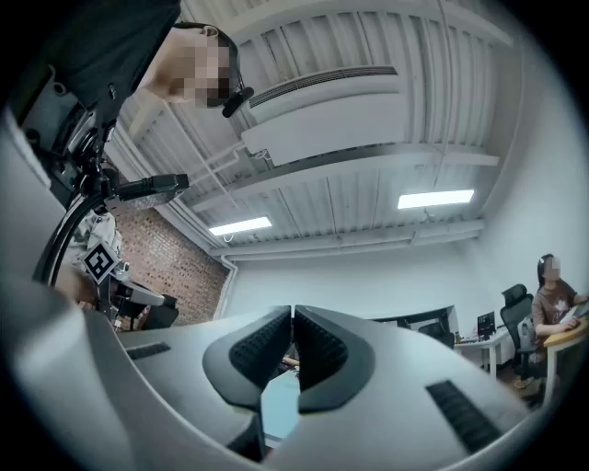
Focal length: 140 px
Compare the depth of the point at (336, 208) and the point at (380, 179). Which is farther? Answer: The point at (336, 208).
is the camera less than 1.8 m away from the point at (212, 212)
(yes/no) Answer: No.
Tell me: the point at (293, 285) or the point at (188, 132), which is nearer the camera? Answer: The point at (188, 132).
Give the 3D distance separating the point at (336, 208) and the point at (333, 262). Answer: 1.09 m.
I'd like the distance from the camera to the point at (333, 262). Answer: 2.61 m.
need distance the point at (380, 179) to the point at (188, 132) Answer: 2.66 m.
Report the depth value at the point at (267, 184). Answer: 1.61 m.
